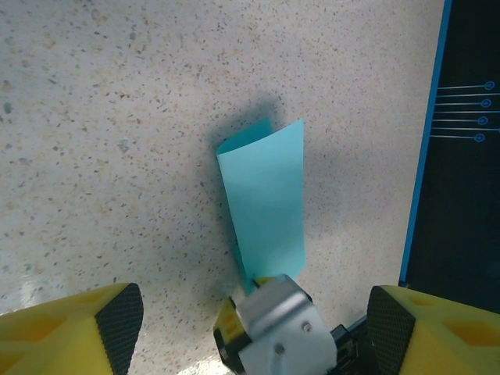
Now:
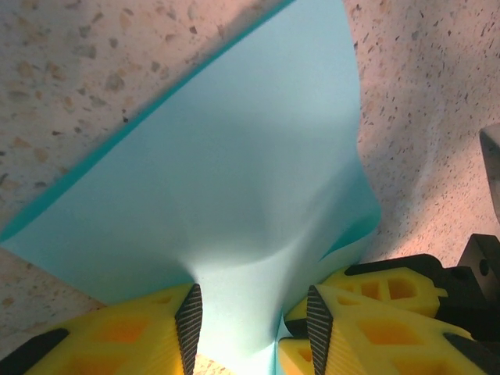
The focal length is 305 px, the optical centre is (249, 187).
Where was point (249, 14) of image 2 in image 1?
[247, 107]
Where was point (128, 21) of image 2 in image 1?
[222, 103]
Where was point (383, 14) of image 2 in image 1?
[284, 115]
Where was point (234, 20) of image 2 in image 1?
[243, 108]
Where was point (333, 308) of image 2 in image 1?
on the gripper
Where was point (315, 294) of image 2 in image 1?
on the gripper
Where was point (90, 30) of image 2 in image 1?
[215, 104]
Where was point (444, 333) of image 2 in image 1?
on the gripper
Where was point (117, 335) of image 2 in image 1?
on the gripper
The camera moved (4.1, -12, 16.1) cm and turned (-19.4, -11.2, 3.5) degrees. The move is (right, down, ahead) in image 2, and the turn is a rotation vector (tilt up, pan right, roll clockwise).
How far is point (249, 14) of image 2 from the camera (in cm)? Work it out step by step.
Match in image 1: (247, 107)
Lens distortion: small
Corrected for the turn = (247, 107) rotated by (19.4, 11.2, -3.5) degrees = (303, -24)
Parallax in x = 303 - 249 = 54 px
Pixels from centre = 303 - 249 = 54 px
Depth = (focal length * move right - pixels from centre * move ahead) / parallax = (305 * 4.1 - 54 * 16.1) / 54 = (1250.5 - 869.4) / 54 = 381.1 / 54 = 7.1 cm
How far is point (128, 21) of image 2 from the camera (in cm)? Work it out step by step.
Match in image 1: (222, 103)
Lens distortion: small
Corrected for the turn = (222, 103) rotated by (19.4, 11.2, -3.5) degrees = (273, -25)
Parallax in x = 273 - 128 = 145 px
Pixels from centre = 273 - 249 = 24 px
Depth = (focal length * move right - pixels from centre * move ahead) / parallax = (305 * 4.1 - 24 * 16.1) / 145 = (1250.5 - 386.4) / 145 = 864.1 / 145 = 6.0 cm
